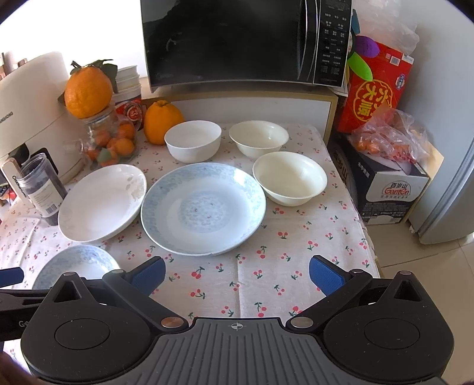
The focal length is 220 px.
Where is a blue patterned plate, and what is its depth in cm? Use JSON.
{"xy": [201, 209], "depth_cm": 32.2}
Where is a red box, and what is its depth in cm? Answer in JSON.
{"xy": [390, 67], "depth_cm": 45.6}
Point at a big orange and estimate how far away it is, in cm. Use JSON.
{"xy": [88, 92], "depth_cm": 27.1}
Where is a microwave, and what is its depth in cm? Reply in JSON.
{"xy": [195, 40], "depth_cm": 35.5}
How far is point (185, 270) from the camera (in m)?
0.261
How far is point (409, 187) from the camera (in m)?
0.545
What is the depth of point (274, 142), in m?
0.428
